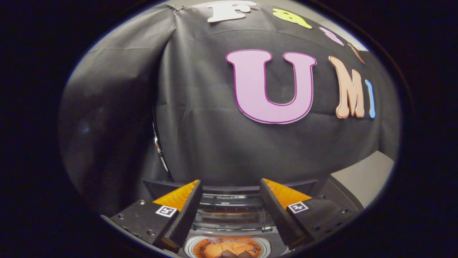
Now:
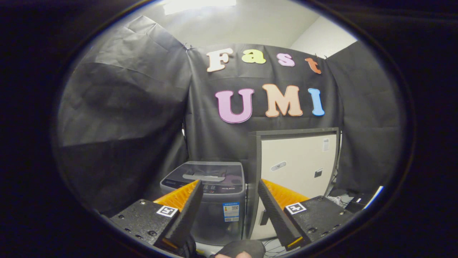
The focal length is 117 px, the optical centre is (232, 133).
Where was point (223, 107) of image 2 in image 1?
[246, 85]
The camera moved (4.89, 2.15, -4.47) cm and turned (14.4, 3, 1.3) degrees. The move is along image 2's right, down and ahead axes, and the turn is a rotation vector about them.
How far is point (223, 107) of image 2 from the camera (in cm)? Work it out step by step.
Match in image 1: (246, 85)
Lens distortion: too large to triangulate
Depth by eye ≈ 42.3 cm
